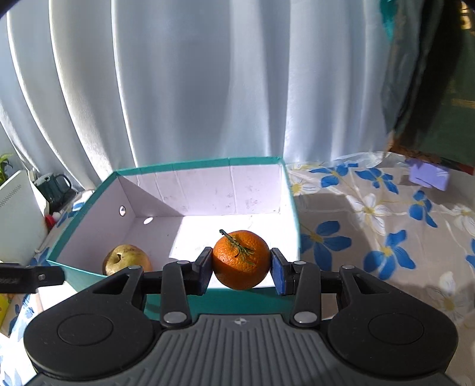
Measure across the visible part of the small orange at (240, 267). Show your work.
Real span ≈ 3.5 cm
Edges: (240, 289), (242, 230)
Apparent span = √((242 - 240)² + (289 - 230)²) = 59 px
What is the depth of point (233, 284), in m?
0.120
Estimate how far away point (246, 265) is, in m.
0.117
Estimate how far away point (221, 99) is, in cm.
41.6
